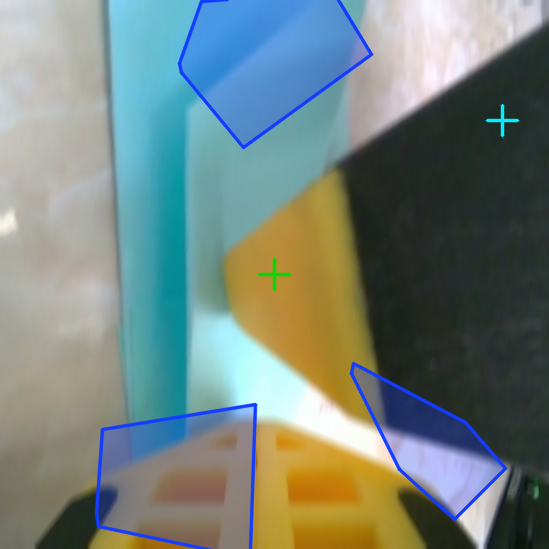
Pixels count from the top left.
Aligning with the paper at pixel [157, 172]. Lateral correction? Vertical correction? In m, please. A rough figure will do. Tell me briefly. 0.02m left and 0.05m up.
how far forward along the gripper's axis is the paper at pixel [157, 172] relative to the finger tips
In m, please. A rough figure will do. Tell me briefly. Approximately 0.03m.
